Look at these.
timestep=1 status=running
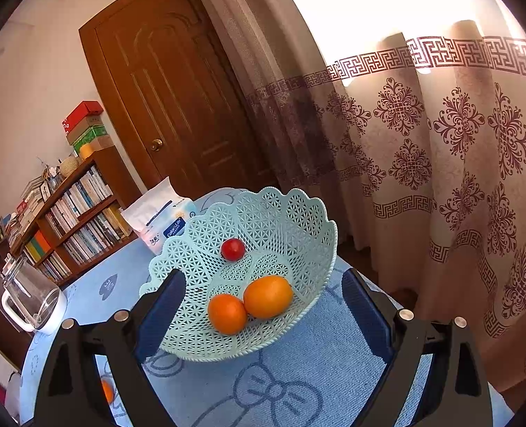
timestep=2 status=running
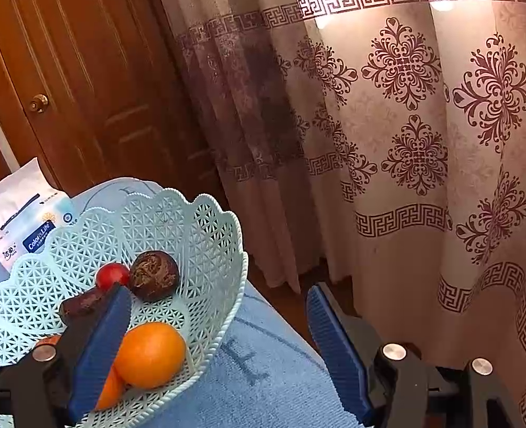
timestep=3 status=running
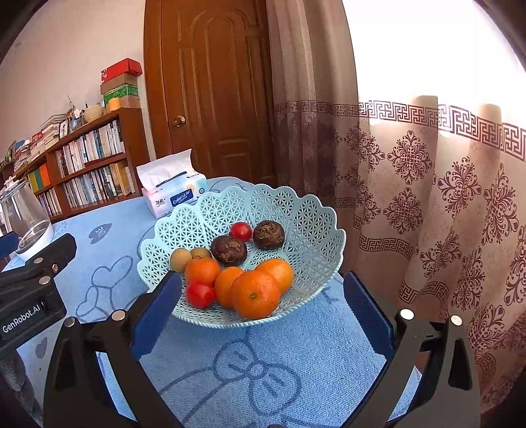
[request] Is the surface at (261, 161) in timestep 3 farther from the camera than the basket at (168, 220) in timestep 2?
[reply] yep
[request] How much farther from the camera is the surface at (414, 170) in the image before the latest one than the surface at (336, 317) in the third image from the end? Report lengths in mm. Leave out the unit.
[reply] 362
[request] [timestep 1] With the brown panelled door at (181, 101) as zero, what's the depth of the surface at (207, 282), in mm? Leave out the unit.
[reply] -767
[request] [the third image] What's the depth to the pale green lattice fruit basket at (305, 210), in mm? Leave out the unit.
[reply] 251
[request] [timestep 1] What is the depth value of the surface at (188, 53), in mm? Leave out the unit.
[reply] 898
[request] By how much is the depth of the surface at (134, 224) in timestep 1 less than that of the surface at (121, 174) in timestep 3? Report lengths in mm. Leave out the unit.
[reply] 598
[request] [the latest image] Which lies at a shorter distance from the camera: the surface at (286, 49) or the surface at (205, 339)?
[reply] surface at (205, 339)
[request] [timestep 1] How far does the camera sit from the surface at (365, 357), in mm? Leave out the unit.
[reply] 117
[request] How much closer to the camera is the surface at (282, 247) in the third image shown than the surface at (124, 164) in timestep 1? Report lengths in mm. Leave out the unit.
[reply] 827
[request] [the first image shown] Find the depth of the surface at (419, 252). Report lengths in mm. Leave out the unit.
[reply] 564
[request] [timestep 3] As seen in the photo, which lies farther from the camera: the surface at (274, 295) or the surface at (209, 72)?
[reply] surface at (209, 72)
